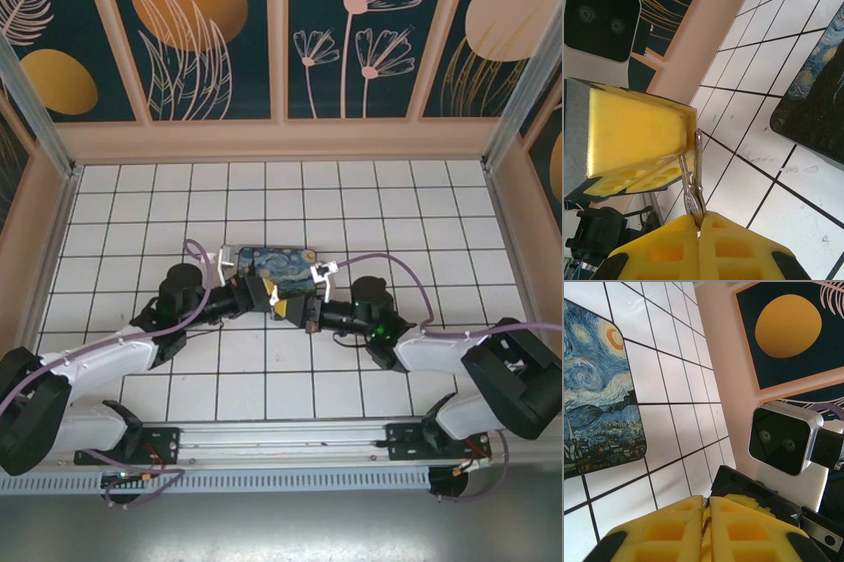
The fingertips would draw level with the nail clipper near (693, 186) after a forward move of 0.01 metres.
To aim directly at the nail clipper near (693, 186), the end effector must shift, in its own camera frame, up.
